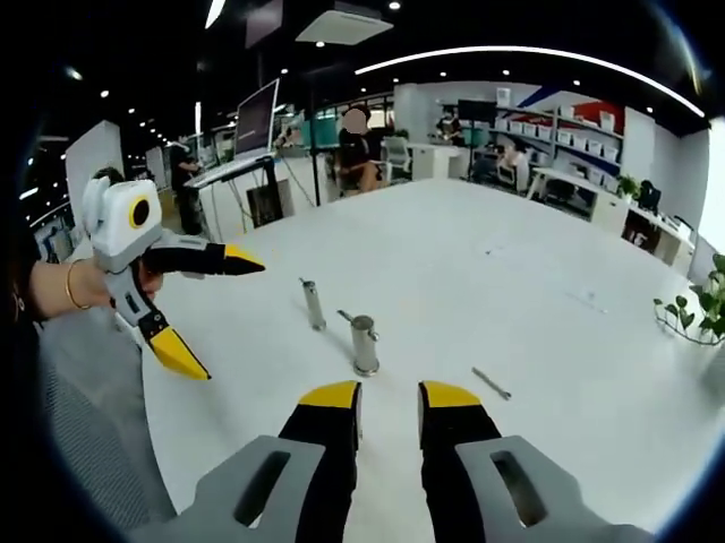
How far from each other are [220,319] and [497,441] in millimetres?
345

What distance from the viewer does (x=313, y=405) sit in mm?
82

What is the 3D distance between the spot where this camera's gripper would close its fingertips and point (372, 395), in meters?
0.092

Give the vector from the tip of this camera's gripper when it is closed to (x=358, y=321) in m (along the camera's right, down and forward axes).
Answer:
(-0.020, -0.024, 0.070)

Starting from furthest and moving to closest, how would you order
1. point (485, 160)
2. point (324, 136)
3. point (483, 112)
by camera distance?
1. point (485, 160)
2. point (483, 112)
3. point (324, 136)

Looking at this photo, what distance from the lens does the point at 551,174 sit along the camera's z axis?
2122mm

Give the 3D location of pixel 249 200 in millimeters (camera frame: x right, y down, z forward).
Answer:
(-1187, -699, 1924)

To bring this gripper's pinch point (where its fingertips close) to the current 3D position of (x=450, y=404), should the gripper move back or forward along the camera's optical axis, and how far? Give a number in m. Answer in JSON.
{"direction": "back", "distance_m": 0.044}

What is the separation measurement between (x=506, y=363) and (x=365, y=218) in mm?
454

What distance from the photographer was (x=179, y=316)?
282 millimetres

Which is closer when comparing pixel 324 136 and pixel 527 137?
pixel 324 136

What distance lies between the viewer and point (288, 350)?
0.247m

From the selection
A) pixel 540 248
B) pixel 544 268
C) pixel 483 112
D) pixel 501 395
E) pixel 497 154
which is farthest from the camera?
pixel 497 154

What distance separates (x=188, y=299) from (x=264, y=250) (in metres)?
0.187

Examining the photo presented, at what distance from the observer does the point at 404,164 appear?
3446 millimetres

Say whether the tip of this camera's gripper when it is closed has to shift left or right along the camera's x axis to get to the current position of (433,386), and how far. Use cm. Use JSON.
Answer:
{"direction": "right", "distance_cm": 2.1}

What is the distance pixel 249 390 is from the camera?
0.198 metres

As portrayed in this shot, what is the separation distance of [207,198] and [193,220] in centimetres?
158.2

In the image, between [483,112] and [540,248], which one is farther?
[483,112]

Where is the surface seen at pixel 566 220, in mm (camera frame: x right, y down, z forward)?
(660, -196, 630)

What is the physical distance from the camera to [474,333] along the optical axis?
262mm

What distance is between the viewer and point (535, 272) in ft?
1.194

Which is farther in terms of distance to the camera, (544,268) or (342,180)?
(342,180)

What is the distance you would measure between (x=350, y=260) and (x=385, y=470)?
0.322 meters

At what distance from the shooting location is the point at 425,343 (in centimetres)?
25.4

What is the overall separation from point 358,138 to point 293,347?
2.206m

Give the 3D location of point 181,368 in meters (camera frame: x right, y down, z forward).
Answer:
(-0.114, 0.054, 0.097)
